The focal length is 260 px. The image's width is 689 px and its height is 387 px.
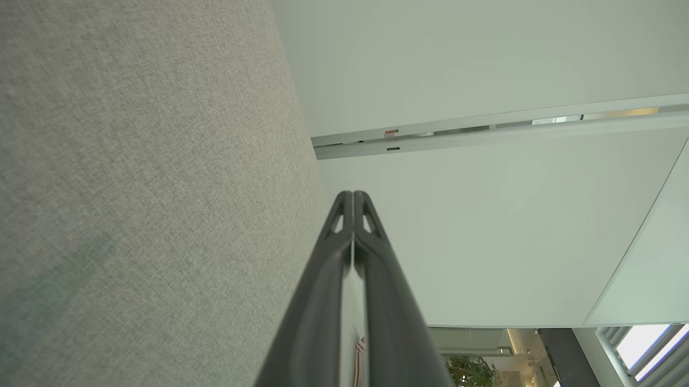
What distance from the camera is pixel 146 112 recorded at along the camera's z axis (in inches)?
5.87

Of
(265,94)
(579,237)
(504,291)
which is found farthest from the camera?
(504,291)

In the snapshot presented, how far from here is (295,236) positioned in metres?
0.314

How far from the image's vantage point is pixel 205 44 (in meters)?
0.200

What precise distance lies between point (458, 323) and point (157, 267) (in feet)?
4.137

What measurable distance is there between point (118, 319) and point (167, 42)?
0.547 ft

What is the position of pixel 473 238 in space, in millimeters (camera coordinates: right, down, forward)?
(423, 179, 857)

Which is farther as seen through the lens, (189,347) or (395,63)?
(395,63)

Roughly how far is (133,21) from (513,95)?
701mm

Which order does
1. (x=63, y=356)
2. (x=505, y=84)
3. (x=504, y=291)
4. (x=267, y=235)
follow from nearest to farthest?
1. (x=63, y=356)
2. (x=267, y=235)
3. (x=505, y=84)
4. (x=504, y=291)

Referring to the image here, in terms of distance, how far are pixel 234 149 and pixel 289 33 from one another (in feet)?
1.633

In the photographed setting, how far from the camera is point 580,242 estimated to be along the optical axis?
0.804 metres

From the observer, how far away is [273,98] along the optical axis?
11.82 inches

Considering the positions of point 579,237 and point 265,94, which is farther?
point 579,237

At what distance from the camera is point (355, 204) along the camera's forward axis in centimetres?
9.3

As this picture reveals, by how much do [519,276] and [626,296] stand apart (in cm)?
46.2

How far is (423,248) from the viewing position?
0.912 meters

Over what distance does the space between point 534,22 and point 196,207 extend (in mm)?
693

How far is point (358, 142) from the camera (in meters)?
0.733

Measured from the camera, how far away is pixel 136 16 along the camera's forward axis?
0.147 m

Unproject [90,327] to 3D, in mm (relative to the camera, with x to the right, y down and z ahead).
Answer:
(-120, 67, 115)

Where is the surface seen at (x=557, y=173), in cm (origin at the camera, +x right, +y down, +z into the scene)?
(58.1, -3.1, 70.0)

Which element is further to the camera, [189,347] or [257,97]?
[257,97]
